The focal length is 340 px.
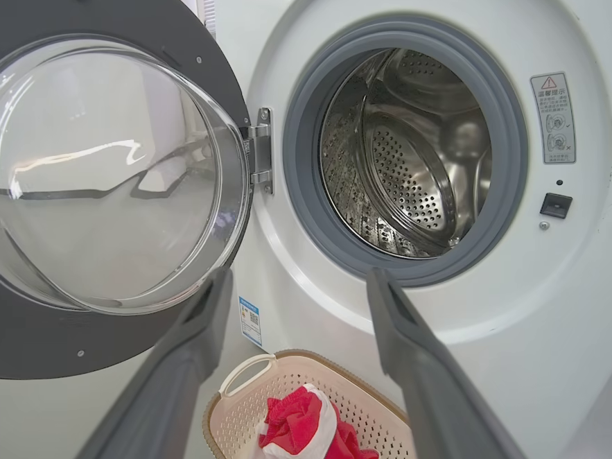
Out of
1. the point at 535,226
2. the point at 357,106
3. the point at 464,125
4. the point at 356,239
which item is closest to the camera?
the point at 535,226

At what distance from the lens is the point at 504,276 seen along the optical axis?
1.307 ft

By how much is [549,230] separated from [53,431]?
859 millimetres

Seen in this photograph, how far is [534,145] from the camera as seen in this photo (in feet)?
1.140

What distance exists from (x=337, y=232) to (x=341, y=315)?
14.2 cm

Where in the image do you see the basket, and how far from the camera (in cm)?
(241, 423), 55.0 cm

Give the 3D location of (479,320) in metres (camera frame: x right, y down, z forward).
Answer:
(0.215, 0.114, 0.427)

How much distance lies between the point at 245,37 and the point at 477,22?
0.328 metres

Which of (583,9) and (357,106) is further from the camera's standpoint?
(357,106)

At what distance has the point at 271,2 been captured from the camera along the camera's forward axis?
47.8 cm

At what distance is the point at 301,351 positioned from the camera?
23.68 inches

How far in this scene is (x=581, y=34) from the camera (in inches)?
11.46

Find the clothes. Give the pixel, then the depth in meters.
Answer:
(303,423), 0.410 meters

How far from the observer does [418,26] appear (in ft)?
1.254

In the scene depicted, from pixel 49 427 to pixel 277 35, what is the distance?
2.650ft

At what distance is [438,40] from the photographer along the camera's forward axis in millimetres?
375

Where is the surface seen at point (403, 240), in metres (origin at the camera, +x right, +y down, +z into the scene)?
(0.235, 0.027, 0.851)

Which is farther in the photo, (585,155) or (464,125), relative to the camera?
(464,125)

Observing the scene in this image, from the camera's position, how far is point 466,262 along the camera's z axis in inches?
16.48
